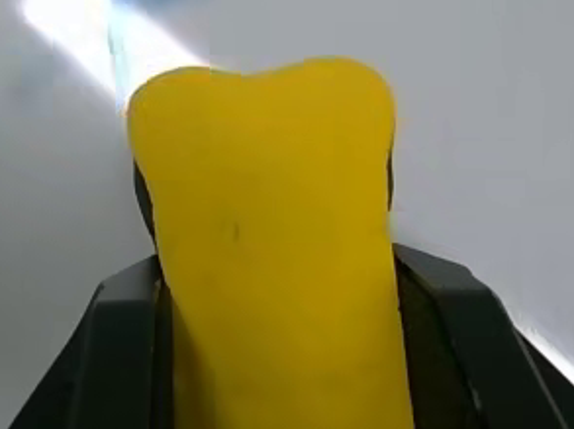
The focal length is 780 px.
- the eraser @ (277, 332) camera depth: 0.085 meters
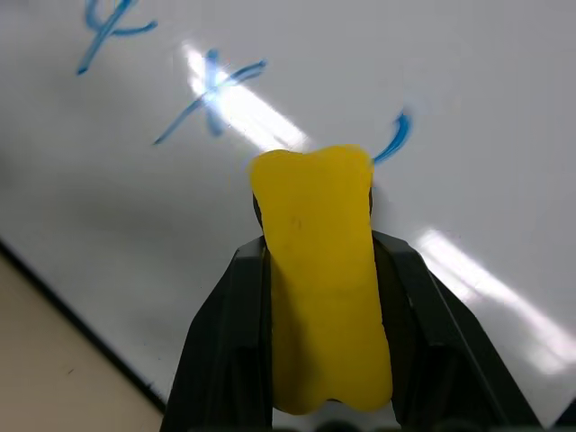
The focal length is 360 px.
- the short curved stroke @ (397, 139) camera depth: 0.123 meters
